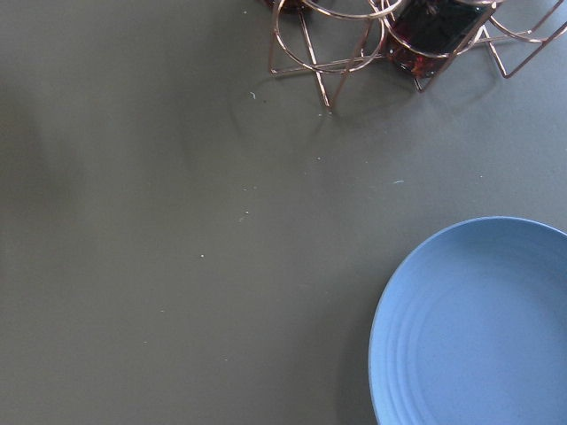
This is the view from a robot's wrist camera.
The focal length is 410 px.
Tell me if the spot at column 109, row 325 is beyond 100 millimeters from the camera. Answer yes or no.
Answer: yes
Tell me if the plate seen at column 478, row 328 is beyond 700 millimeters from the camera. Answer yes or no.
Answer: no
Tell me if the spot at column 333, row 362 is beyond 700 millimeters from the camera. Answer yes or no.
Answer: no
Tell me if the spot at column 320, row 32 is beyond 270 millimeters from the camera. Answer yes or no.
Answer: yes
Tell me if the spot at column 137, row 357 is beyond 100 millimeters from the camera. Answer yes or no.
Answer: yes
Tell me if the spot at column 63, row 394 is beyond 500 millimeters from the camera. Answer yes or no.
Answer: no
